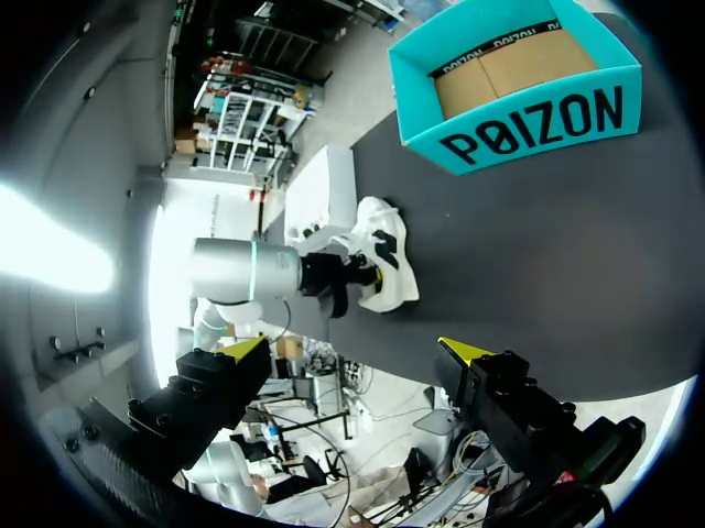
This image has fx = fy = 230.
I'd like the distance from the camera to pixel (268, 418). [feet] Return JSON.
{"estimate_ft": 6.0}

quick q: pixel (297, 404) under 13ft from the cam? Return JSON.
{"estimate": true}

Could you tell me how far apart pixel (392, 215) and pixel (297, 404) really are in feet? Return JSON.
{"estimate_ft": 8.2}

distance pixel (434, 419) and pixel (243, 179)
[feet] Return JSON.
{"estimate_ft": 18.1}

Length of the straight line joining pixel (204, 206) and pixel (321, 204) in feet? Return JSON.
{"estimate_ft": 15.7}

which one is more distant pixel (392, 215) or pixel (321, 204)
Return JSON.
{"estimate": "pixel (321, 204)"}

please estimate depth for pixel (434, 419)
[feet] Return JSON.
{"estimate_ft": 3.1}

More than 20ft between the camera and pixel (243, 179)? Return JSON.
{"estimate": false}

